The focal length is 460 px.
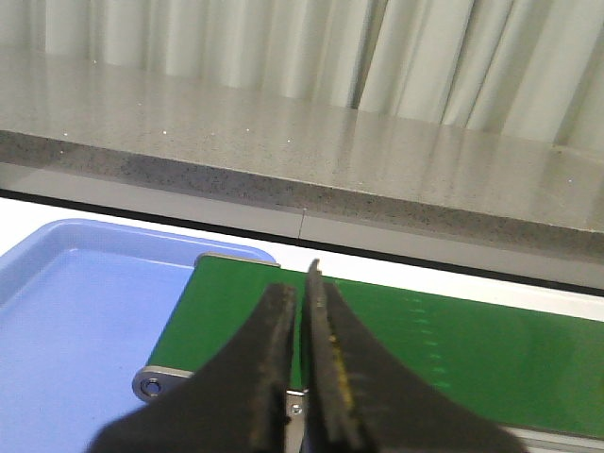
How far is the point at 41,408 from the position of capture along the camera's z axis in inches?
13.23

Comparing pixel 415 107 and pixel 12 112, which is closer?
pixel 12 112

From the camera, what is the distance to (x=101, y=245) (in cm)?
53.2

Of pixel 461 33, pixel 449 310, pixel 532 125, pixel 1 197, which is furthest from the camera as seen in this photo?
pixel 532 125

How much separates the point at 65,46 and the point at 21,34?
11.2 centimetres

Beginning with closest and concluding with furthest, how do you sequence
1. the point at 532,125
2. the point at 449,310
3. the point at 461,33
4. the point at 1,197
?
the point at 449,310 → the point at 1,197 → the point at 461,33 → the point at 532,125

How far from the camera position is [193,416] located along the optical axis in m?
0.06

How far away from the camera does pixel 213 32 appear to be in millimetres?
1093

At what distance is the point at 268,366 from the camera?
0.08 meters

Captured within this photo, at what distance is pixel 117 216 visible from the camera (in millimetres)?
633

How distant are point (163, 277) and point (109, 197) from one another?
185 millimetres

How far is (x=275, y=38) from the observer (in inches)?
43.14

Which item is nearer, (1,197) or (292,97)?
(1,197)

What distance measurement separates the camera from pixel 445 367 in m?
0.35

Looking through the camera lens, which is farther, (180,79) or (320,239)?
(180,79)

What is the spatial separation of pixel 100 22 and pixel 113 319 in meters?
0.91

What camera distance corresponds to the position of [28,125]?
2.017 feet

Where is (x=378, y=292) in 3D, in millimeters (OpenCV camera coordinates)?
(71, 81, 434)

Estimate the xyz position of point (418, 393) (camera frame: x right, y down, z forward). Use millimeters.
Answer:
(17, 28, 69)

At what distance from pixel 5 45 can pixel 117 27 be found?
284 mm

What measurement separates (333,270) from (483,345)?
234mm

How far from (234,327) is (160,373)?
70 millimetres

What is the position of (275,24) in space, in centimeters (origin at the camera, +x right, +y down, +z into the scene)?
(-6.5, -42.3, 108.4)
